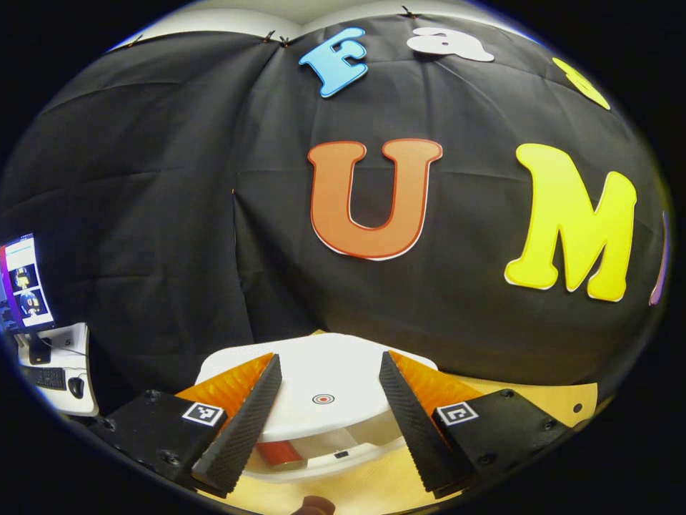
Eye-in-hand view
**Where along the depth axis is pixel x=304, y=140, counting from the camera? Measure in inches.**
19.7

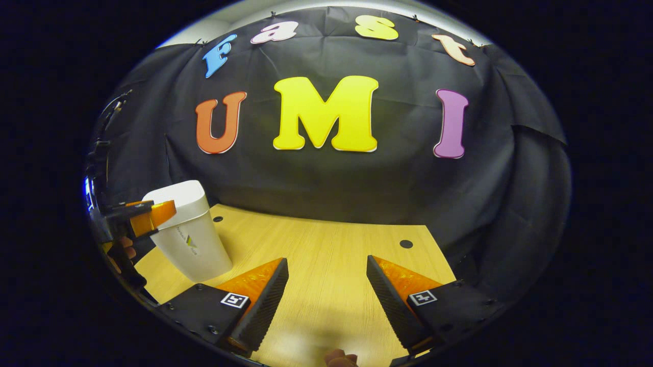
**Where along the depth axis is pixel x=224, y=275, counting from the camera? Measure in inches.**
13.8

